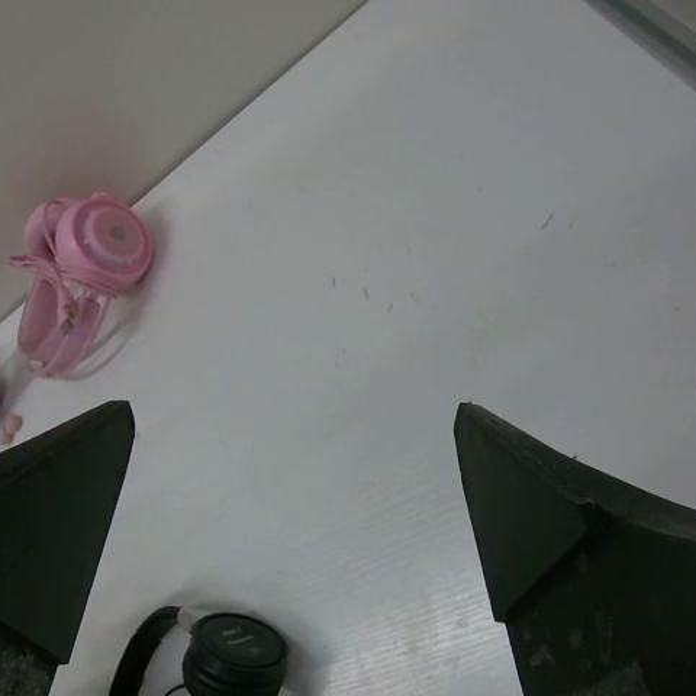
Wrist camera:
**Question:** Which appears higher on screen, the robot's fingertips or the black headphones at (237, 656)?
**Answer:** The robot's fingertips are higher in the image.

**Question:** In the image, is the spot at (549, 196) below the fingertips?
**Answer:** No.

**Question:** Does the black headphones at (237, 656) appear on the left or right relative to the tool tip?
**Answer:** The answer is left.

